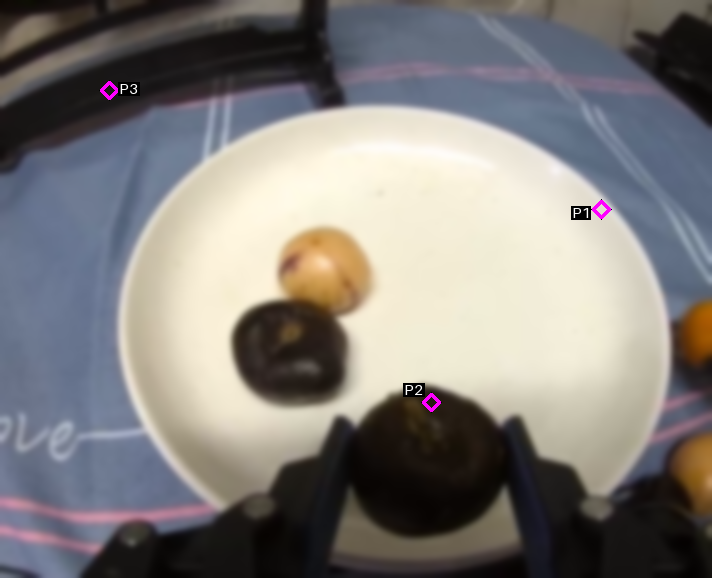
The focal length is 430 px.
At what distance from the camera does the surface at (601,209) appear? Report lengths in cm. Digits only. 21.3
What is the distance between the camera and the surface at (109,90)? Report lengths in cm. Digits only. 28.9
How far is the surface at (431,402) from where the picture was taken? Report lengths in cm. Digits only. 10.9
